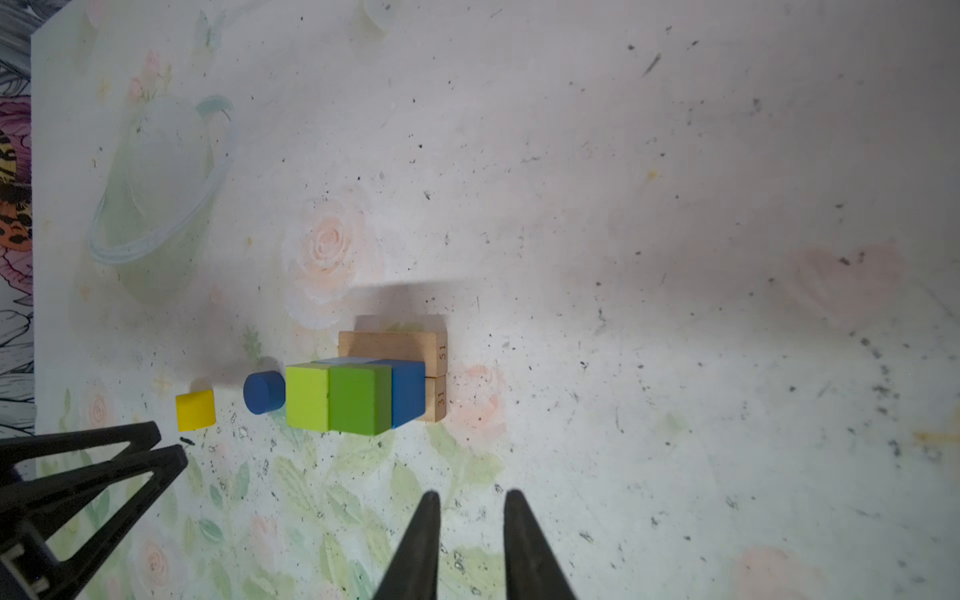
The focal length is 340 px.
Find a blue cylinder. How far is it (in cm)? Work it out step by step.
Location: (265, 386)
Edge pixels: (261, 372), (267, 411)
Apparent size = √((267 − 261)² + (411 − 372)²) = 39 px
Physical size ≈ 2.8 cm
Distance = focal length × physical size ÷ apparent size = 340 × 2.8 ÷ 39 = 24.4 cm
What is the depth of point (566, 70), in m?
0.181
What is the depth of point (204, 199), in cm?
30.7
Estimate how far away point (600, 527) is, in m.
0.175
